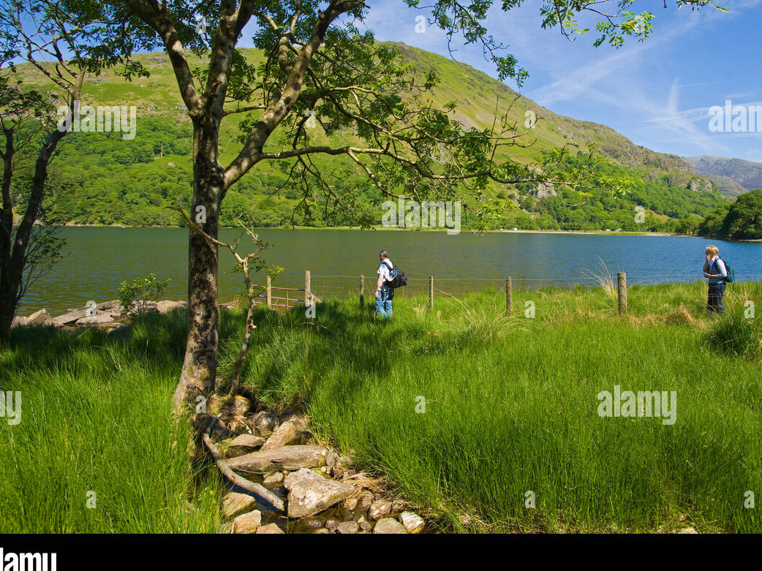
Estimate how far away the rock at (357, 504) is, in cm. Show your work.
Endpoints: (342, 514), (373, 497)
True size ≈ 35.6 cm
Apparent size = √((373 − 342)² + (514 − 497)²) = 35 px
Focal length ≈ 410 px
Distance = focal length × true size / apparent size = 410 × 35.6 / 35 = 417.0 cm
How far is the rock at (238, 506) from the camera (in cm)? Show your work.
Endpoints: (221, 503), (255, 503)
True size ≈ 33.1 cm
Apparent size = 255 − 221 = 34 px
Distance = focal length × true size / apparent size = 410 × 33.1 / 34 = 399.1 cm
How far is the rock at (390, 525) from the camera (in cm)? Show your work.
Endpoints: (372, 531), (407, 531)
True size ≈ 30.8 cm
Apparent size = 407 − 372 = 35 px
Distance = focal length × true size / apparent size = 410 × 30.8 / 35 = 360.8 cm
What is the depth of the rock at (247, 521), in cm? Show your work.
Endpoints: (232, 522), (261, 522)
True size ≈ 25.7 cm
Apparent size = 261 − 232 = 29 px
Distance = focal length × true size / apparent size = 410 × 25.7 / 29 = 363.3 cm
